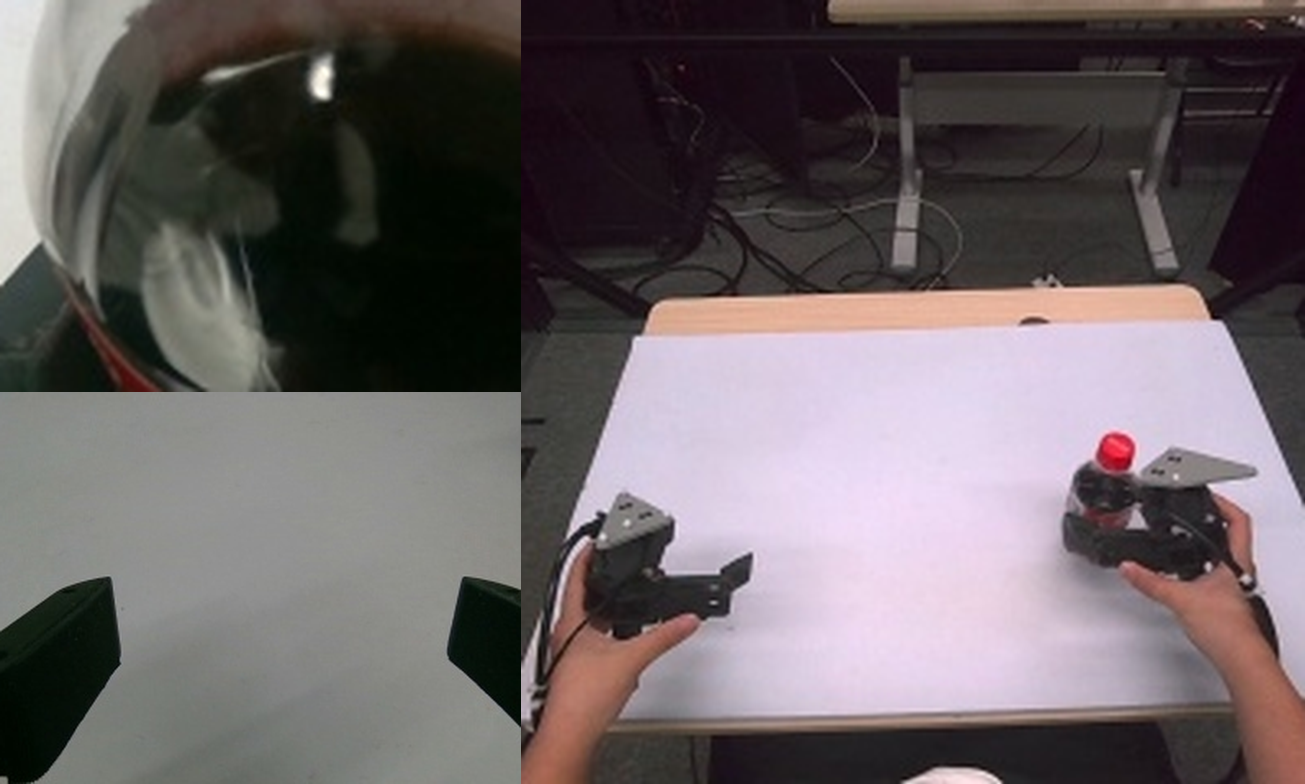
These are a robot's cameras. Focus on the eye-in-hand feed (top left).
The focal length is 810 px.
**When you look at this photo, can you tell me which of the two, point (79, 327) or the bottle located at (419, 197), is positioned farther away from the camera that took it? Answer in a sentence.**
That's point (79, 327).

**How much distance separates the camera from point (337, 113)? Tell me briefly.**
Approximately 6.3 centimeters.

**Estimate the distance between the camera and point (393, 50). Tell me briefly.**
Somewhere near 6.5 centimeters.

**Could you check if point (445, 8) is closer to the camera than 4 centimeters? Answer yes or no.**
no

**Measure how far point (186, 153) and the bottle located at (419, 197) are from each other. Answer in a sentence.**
That's roughly 1.9 centimeters.

